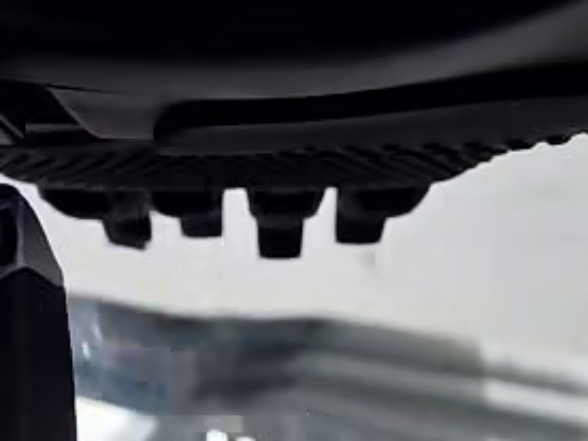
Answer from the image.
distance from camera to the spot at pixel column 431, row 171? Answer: 3.4 inches
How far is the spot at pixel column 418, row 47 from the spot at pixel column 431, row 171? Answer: 1.3 inches
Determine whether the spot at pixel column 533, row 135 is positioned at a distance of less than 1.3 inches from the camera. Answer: no
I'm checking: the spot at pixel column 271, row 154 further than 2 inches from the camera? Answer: yes
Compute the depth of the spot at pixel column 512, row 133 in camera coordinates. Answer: 2.9 inches
